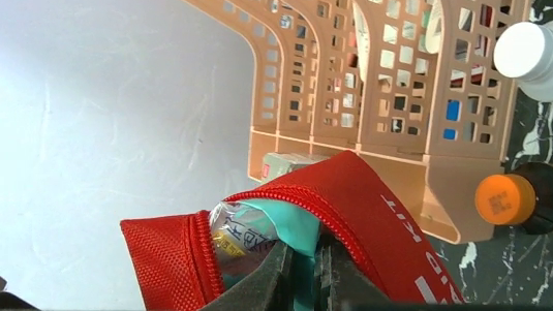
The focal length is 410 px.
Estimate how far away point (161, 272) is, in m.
0.13
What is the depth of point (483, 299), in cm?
34.9
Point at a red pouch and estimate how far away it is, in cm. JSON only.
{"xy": [171, 250], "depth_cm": 13.0}
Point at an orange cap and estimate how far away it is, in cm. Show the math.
Position in the image: (503, 195)
Endpoints: (504, 175), (507, 223)
Apparent size = √((507 - 504)² + (223 - 175)²) = 48 px
True size ≈ 2.7 cm
Distance = focal length × true size / apparent size = 410 × 2.7 / 48 = 23.1 cm
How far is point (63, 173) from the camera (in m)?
0.54
